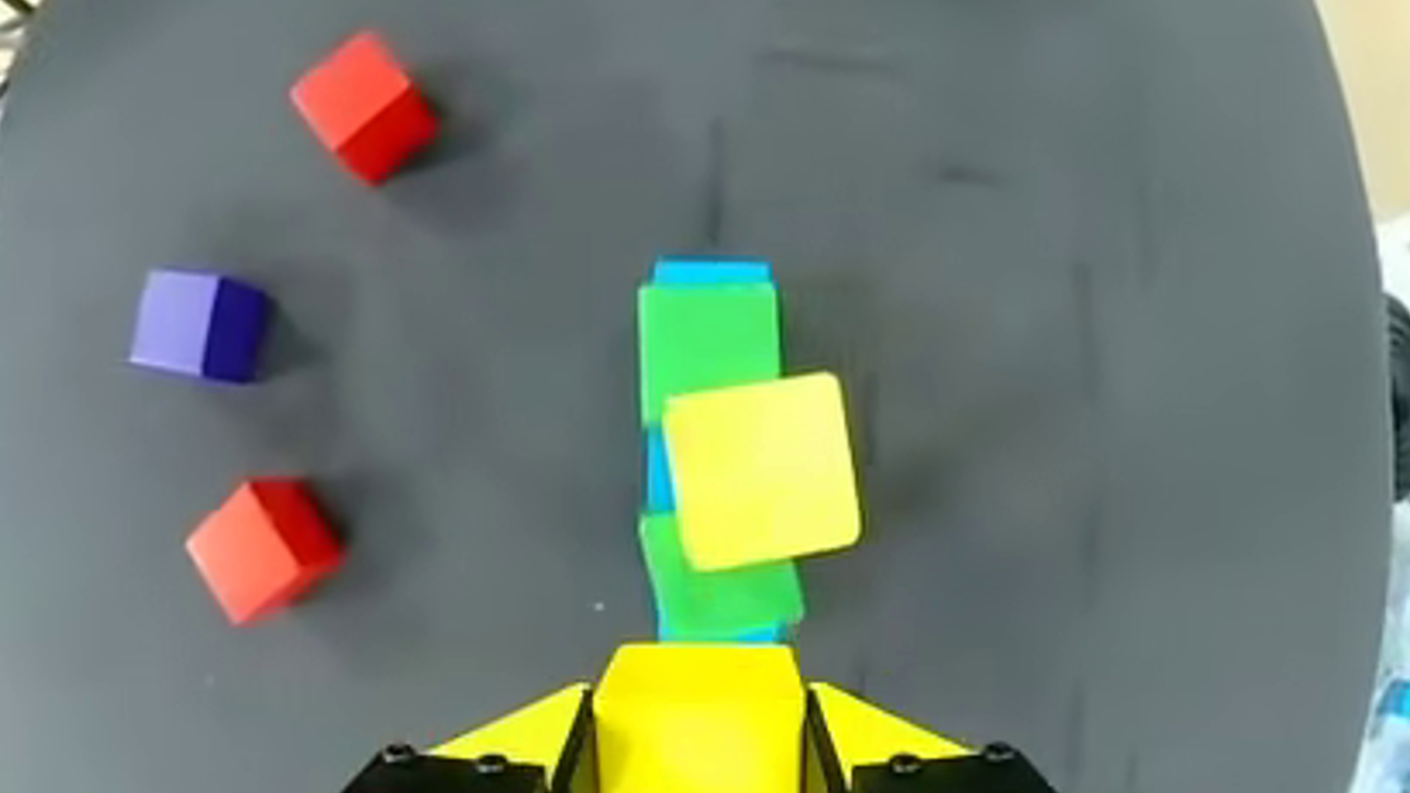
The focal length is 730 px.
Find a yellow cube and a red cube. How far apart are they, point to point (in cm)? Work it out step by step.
Yellow cube: pixel (760, 456), depth: about 12.3 cm
Red cube: pixel (363, 108), depth: about 17.4 cm
Difference in the image plane: about 14.5 cm
Depth difference = 17.4 - 12.3 = 5.1 cm
Straight-line distance = sqrt(difference in the image plane^2 + depth difference^2) = sqrt(14.5^2 + 5.1^2) = 15.4 cm
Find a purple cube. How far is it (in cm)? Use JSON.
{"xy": [201, 318], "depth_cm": 16.6}
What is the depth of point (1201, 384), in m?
0.234
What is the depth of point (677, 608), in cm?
15.0
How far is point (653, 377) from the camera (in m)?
0.152
